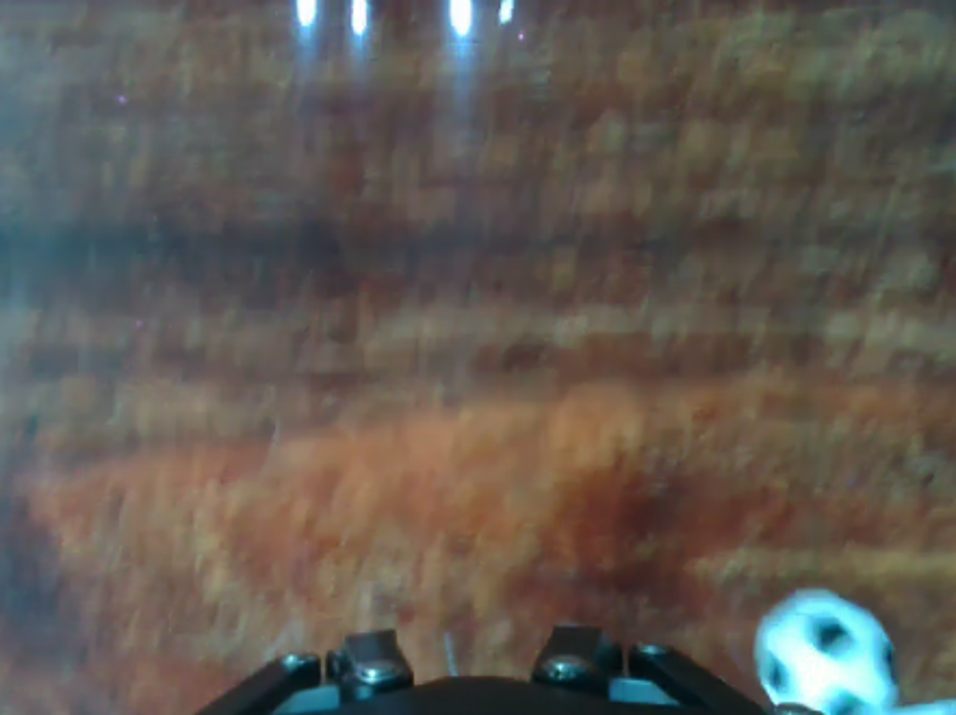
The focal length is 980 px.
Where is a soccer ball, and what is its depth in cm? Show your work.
Pixel: (822, 651)
Endpoints: (760, 632), (896, 683)
Size in the image = √((896 − 760)² + (683 − 632)²) = 145 px
Physical size ≈ 4.1 cm
Distance = focal length × physical size / size in the image = 980 × 4.1 / 145 = 27.7 cm
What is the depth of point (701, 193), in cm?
28.7
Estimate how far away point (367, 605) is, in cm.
28.5
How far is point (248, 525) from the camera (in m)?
0.283
